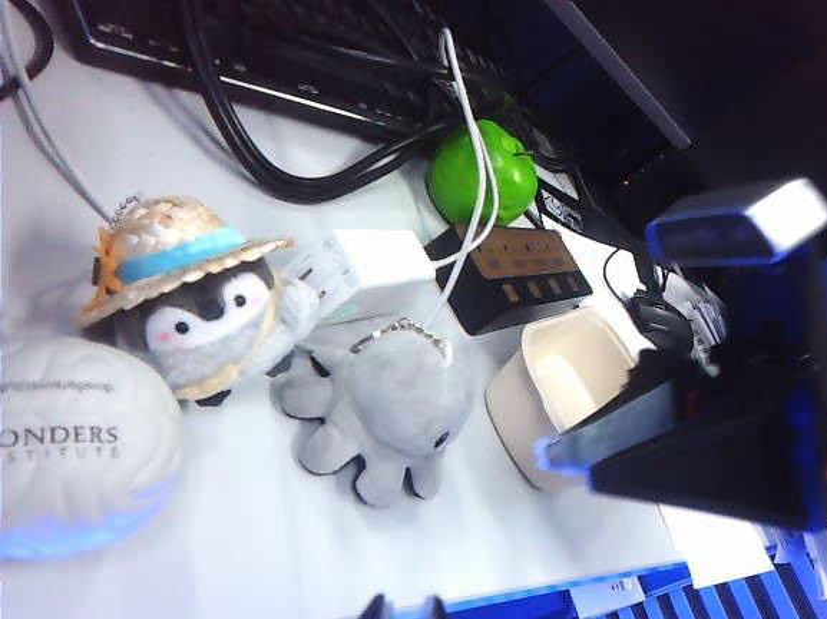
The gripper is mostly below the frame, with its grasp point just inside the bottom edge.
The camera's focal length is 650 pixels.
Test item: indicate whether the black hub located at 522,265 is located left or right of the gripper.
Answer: Easy: right.
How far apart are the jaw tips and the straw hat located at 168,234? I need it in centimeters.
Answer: About 15.6 cm.
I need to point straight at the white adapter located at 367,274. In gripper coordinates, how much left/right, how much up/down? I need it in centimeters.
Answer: To line the gripper up with the white adapter located at 367,274 in its own frame, it should move 4.1 cm left and 3.9 cm down.
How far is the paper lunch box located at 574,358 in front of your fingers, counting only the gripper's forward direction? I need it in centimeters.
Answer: Around 38.6 cm forward.
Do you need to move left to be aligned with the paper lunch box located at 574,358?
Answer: no
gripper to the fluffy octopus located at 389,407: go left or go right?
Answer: I'd say left.
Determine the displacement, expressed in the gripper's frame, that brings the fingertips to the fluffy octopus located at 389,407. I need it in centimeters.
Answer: Measured from the fingertips in the tool frame, the fluffy octopus located at 389,407 lies 2.7 cm left, 7.5 cm down and 16.0 cm forward.
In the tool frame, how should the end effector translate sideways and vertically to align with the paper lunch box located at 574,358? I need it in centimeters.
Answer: It's 8.8 cm right and 18.2 cm down in the gripper's frame.
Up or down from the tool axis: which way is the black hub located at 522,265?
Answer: In the gripper frame, the vertical direction toward the black hub located at 522,265 is down.
